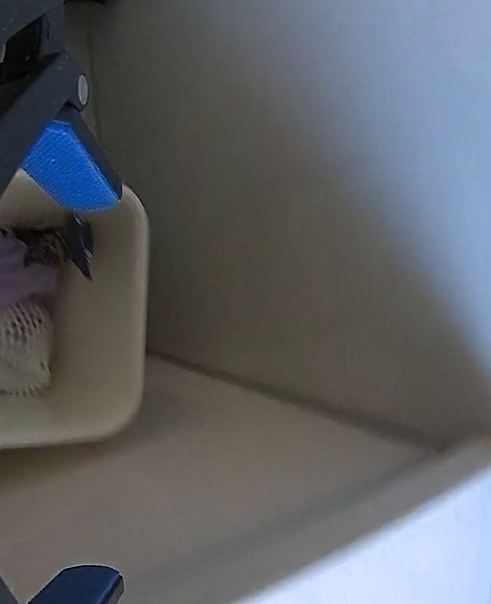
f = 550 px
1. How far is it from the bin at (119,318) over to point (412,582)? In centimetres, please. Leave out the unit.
33.7
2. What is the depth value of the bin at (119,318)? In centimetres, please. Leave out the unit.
49.1
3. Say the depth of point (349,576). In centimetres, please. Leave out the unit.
23.6
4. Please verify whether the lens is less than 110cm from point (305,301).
Yes
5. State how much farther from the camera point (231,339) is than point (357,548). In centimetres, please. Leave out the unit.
38.2
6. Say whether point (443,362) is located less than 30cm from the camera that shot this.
No
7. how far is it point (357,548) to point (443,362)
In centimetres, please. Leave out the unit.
17.2
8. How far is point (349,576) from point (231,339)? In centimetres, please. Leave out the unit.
39.9
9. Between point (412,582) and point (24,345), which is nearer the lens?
point (412,582)
